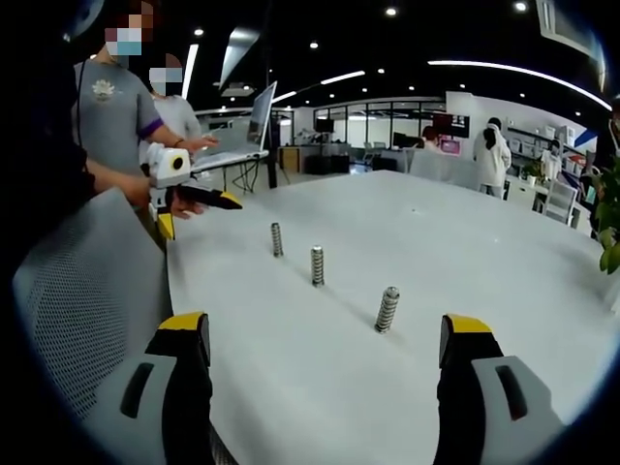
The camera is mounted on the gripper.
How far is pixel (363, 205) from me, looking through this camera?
Approximately 58.3 cm.
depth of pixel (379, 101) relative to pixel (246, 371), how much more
Approximately 446.0 cm.
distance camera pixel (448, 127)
Approximately 271.7 cm.
